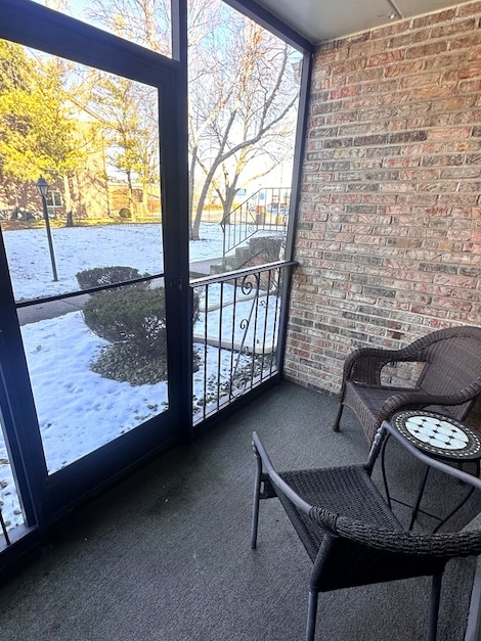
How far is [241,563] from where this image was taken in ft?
5.03

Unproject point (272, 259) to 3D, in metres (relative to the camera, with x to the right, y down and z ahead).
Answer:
(0.30, -0.60, 3.51)

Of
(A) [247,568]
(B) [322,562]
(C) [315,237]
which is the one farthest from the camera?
(C) [315,237]

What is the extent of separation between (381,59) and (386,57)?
3cm

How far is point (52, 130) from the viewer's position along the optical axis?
131cm

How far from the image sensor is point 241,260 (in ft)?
13.3

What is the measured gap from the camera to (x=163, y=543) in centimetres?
159

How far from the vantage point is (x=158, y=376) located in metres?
2.07

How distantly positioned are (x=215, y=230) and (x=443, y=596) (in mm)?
2972

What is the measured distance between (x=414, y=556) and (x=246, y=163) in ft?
10.8

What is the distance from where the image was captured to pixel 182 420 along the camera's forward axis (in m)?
2.23

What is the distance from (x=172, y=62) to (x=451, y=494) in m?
2.68

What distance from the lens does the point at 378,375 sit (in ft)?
7.95

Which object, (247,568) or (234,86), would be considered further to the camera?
(234,86)

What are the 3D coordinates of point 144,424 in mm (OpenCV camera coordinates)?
(-574, 621, 2015)

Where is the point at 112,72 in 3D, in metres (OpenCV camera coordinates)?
(-0.55, -1.04, 1.47)

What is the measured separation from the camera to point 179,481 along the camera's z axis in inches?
77.2

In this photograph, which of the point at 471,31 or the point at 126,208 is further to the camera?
the point at 471,31

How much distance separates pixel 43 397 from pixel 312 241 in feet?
7.01

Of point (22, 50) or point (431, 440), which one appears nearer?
point (22, 50)

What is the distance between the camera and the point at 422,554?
871mm

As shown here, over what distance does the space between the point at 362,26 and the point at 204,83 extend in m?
1.11

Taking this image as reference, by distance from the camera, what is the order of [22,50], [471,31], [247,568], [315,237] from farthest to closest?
[315,237] > [471,31] > [247,568] > [22,50]
